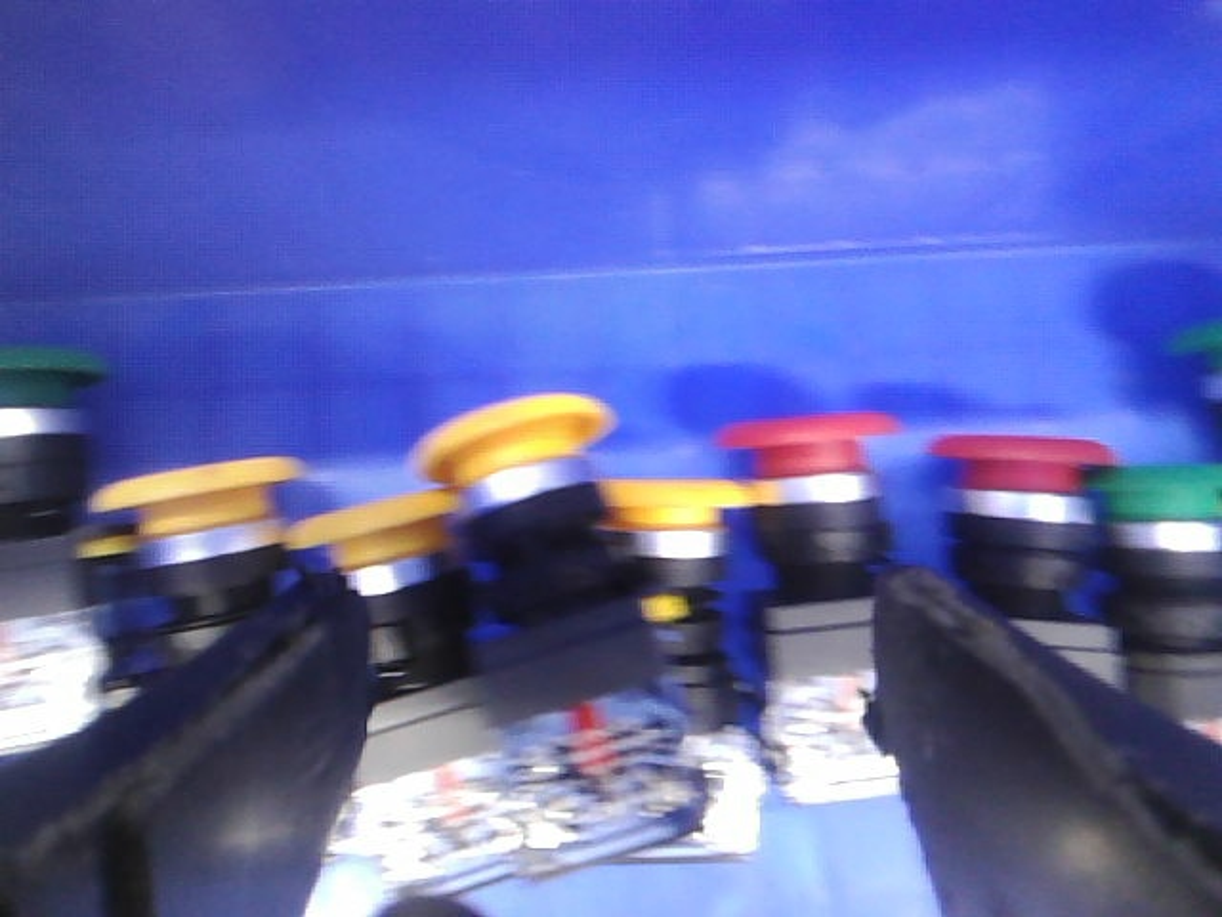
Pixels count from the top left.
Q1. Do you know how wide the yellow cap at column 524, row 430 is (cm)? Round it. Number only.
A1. 1

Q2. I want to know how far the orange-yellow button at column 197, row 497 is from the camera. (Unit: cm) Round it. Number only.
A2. 18

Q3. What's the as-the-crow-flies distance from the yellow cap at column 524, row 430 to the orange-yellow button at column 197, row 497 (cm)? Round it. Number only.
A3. 6

